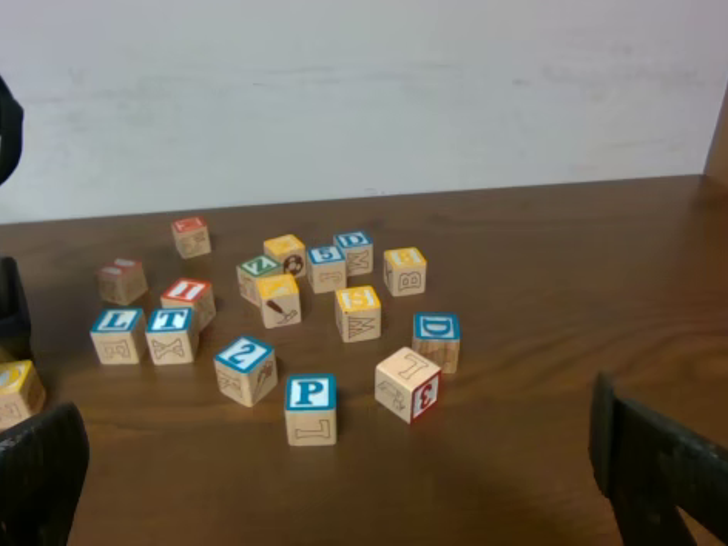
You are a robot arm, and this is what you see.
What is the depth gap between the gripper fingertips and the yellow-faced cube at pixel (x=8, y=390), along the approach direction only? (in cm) 17.6
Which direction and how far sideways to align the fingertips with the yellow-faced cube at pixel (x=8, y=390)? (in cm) left 20.5
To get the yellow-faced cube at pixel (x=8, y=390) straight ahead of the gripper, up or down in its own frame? down
